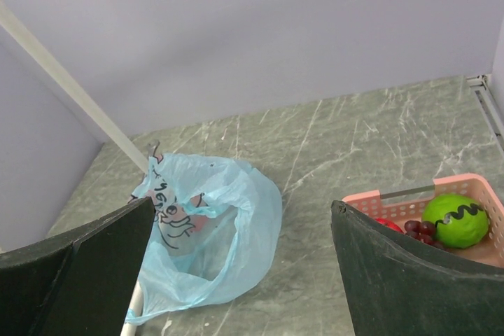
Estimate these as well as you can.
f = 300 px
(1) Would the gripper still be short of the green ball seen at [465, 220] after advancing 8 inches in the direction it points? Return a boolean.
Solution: false
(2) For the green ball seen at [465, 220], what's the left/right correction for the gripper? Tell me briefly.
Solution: 12 inches right, roughly.
